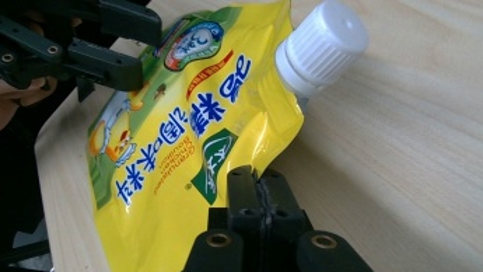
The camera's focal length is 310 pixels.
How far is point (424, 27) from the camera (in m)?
0.14
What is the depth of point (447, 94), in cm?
12.2
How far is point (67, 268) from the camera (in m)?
0.21
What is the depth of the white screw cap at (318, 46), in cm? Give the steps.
Real size ≈ 1.7 cm
Endpoints: (298, 27), (342, 69)
Size in pixels = √((342 - 298)² + (69 - 27)²) = 61 px
Depth = focal length × real size / size in pixels = 310 × 1.7 / 61 = 8.6 cm
